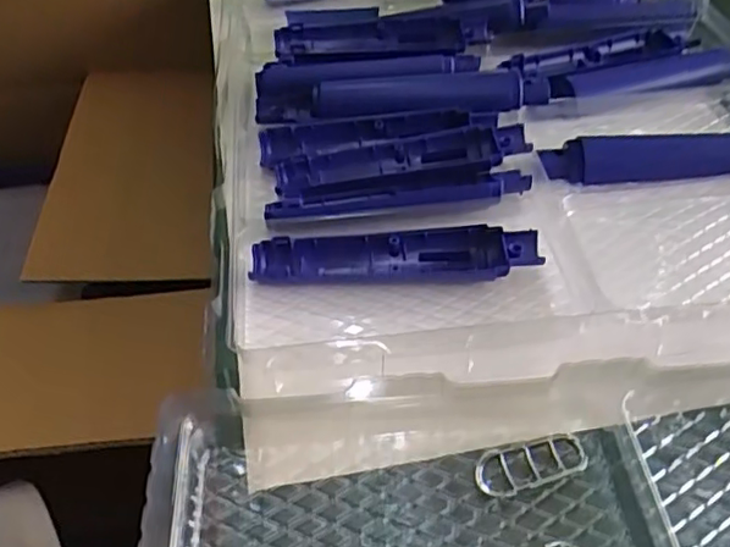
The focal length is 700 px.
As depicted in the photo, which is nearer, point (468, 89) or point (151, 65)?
point (468, 89)

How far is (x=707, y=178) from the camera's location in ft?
1.506

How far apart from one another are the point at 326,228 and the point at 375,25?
0.223 m

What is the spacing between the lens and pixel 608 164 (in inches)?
18.63

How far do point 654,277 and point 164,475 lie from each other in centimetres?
28.8

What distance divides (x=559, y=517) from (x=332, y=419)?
0.114 meters

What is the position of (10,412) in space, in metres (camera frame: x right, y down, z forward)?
(-0.263, 0.103, 0.512)

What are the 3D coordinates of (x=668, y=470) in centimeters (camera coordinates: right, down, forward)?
(14.0, 9.1, 32.2)

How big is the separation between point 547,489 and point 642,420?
6.3 centimetres

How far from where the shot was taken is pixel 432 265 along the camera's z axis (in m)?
0.417

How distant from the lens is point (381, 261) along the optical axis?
0.413 metres

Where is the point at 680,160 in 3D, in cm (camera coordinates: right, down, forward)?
(21.2, -7.6, 47.0)

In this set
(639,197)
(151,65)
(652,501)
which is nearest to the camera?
(652,501)

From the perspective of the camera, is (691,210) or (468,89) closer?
(691,210)

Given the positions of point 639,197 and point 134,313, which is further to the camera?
point 134,313

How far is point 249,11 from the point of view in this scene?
0.658 metres

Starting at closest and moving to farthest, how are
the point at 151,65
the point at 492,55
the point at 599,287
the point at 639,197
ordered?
1. the point at 599,287
2. the point at 639,197
3. the point at 492,55
4. the point at 151,65

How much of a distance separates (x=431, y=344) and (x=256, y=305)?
107 mm

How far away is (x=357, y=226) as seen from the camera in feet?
1.388

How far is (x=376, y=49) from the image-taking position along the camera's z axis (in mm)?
550

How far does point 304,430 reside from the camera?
339 millimetres

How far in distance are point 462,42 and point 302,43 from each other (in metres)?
0.126

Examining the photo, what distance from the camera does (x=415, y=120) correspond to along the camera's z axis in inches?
19.49
